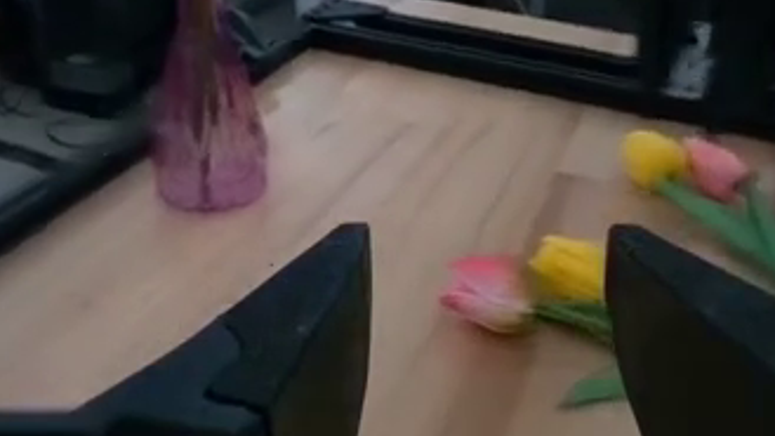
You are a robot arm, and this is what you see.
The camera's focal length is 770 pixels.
Would pushing the pink vase to the right, as seen from the camera, move it toward the pink bud near <719, 170>?
Answer:
Yes.
If a divider were set up midway between the yellow bud near <656, 163> and the pink vase, which compartment would the pink vase end up in, from the camera's view: right or left?
Answer:
Left.
